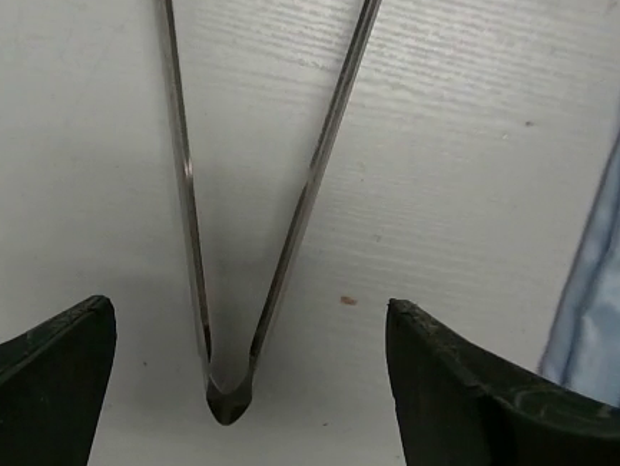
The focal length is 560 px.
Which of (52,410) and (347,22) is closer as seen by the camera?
(52,410)

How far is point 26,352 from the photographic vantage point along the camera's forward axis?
99 millimetres

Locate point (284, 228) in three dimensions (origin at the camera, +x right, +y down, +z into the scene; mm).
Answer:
(-11, -2, 233)

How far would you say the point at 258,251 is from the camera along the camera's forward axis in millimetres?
234

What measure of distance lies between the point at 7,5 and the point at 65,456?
0.182 m

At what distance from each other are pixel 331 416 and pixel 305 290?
6.0 cm

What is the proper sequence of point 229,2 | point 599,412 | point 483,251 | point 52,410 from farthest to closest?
1. point 483,251
2. point 229,2
3. point 52,410
4. point 599,412

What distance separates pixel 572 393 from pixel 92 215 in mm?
196

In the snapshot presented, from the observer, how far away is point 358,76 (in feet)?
0.727

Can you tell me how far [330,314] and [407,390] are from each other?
4.59 inches

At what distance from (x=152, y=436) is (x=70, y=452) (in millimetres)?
146

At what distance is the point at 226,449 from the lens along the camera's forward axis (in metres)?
0.253

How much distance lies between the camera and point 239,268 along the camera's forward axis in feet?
0.773

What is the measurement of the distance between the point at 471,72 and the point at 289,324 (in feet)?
0.410

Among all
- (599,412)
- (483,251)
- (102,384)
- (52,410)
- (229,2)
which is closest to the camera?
(599,412)

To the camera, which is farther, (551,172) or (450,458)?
(551,172)

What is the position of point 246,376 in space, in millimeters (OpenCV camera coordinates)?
(-28, 63, 245)

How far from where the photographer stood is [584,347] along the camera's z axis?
240 mm

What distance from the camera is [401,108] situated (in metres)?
0.225

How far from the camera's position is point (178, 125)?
222 millimetres

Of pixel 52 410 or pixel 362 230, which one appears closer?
pixel 52 410

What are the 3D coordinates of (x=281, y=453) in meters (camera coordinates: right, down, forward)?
(-0.013, 0.101, 0.254)

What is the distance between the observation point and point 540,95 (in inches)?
8.88
